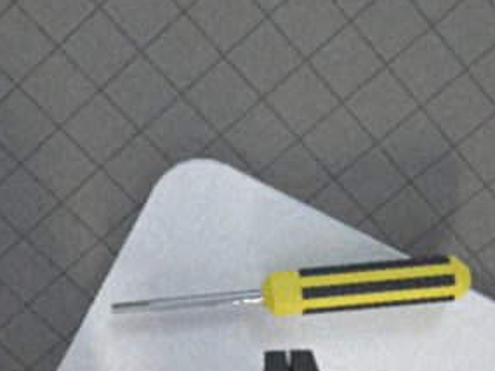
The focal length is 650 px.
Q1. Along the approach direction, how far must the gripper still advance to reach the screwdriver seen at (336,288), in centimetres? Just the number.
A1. 2.6

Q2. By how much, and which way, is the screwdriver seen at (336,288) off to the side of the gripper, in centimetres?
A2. right: 1.4

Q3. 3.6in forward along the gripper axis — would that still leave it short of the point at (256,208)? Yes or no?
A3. No

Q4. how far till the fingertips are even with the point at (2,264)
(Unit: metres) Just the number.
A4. 0.040

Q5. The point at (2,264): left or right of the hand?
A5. left

